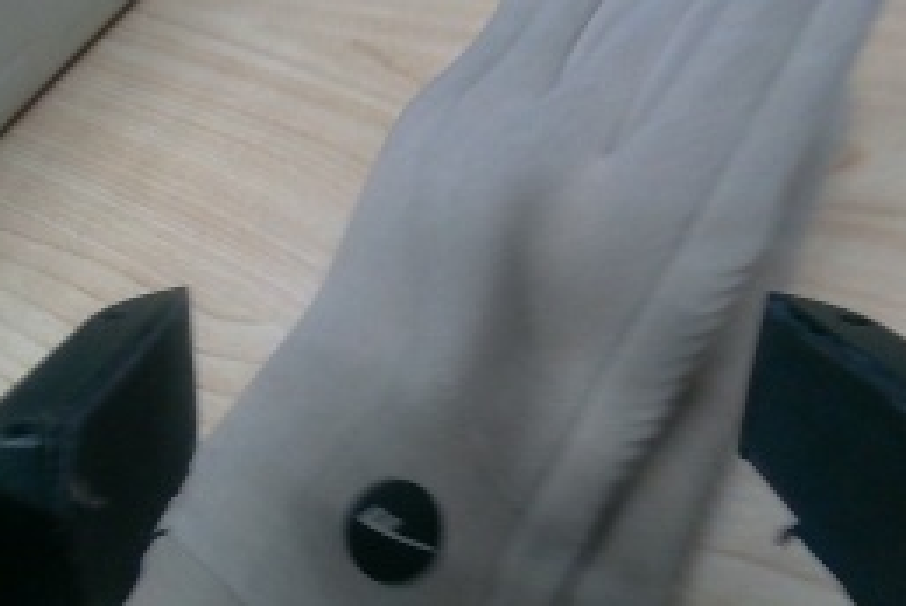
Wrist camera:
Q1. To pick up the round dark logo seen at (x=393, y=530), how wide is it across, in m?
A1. 0.016 m

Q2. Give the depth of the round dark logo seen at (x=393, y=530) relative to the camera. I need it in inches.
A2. 5.0 in

